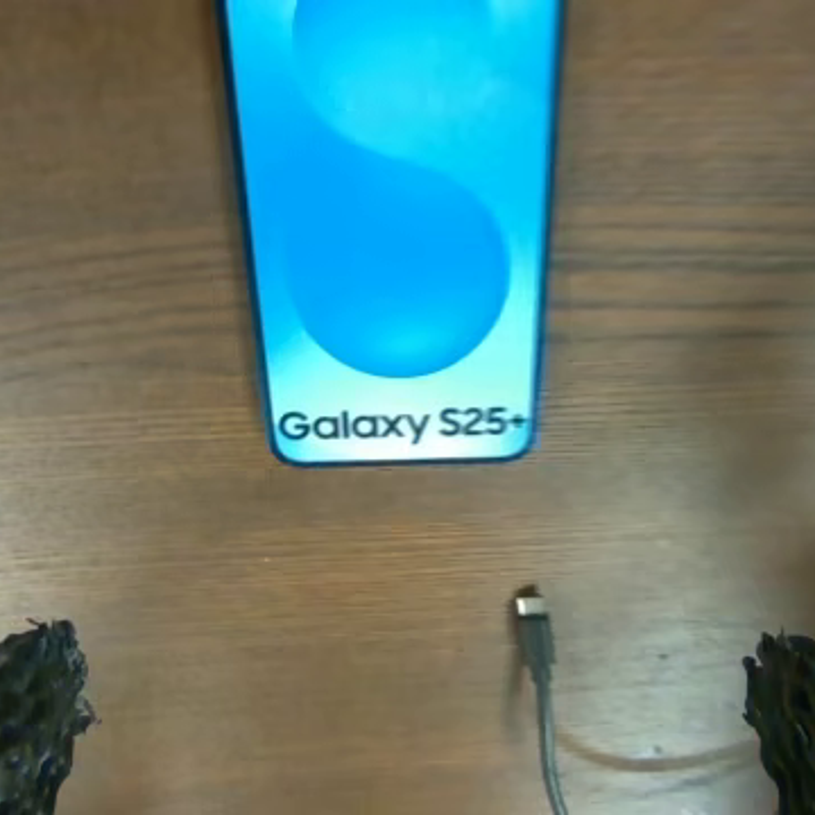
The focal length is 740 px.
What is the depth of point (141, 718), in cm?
26.0
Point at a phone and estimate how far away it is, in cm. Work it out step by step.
Location: (390, 91)
Endpoints: (243, 232), (548, 232)
Size in the image = 548 − 243 = 305 px
Real size ≈ 7.5 cm
Distance = focal length × real size / size in the image = 740 × 7.5 / 305 = 18.2 cm
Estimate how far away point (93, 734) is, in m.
0.262
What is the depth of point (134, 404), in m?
0.206
